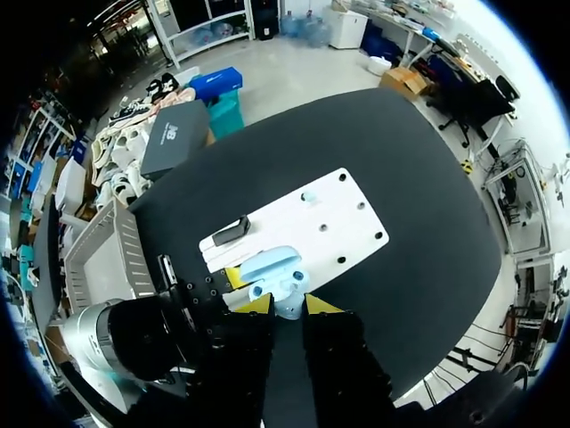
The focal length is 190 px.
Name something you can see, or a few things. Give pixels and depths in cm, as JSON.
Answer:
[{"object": "black table", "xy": [401, 178], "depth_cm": 33.4}]

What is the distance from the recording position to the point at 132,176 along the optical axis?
1.835 feet

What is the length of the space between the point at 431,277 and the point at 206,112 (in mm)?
913

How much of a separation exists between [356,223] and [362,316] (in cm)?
16.3

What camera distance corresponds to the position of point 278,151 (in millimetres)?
348

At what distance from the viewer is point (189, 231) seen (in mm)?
315

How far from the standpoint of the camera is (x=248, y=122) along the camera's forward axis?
4.207ft

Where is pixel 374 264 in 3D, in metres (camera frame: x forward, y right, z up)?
(0.296, 0.148, -0.070)

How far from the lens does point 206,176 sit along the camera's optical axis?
0.340m

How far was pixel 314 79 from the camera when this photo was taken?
1432 millimetres

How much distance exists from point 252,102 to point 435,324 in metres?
1.775

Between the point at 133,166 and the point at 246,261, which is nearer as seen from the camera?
the point at 246,261

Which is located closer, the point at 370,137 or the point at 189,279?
the point at 189,279

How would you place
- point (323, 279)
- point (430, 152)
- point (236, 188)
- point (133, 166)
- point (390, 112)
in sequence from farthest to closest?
point (133, 166), point (390, 112), point (430, 152), point (236, 188), point (323, 279)

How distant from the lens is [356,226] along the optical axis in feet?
0.998

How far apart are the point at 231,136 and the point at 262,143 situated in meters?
0.075

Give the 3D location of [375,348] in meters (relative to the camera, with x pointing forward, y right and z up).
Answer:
(0.262, 0.158, -0.227)

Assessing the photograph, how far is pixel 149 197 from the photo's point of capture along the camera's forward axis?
0.335 m
